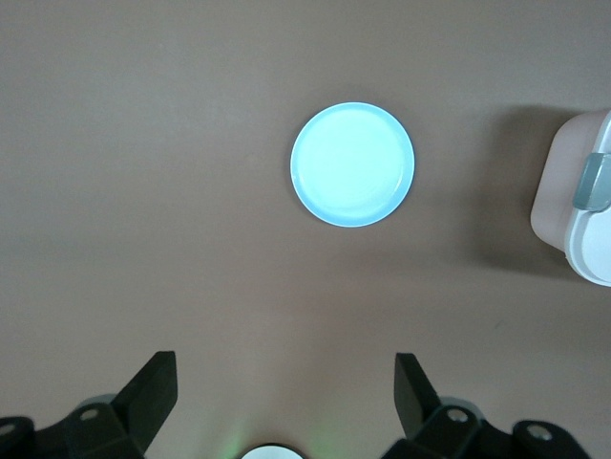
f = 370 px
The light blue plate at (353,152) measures 0.18 meters across.
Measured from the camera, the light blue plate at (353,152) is 0.56 meters away.
